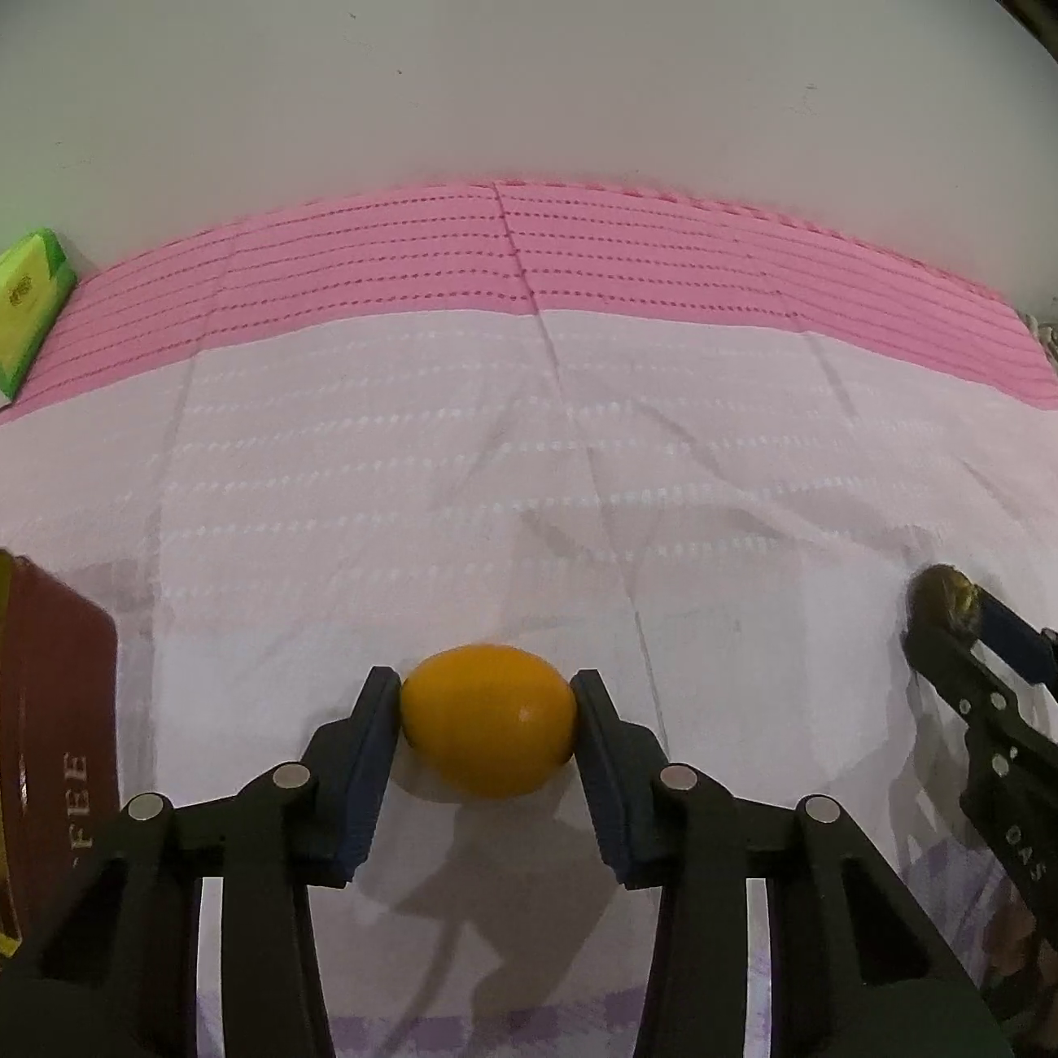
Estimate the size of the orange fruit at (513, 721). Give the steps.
Physical size ≈ 3.6 cm
Edge pixels: (402, 721), (574, 721)
Apparent size = 574 - 402 = 172 px
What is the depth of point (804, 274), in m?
0.231
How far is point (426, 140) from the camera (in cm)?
22.5
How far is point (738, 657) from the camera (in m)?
0.133
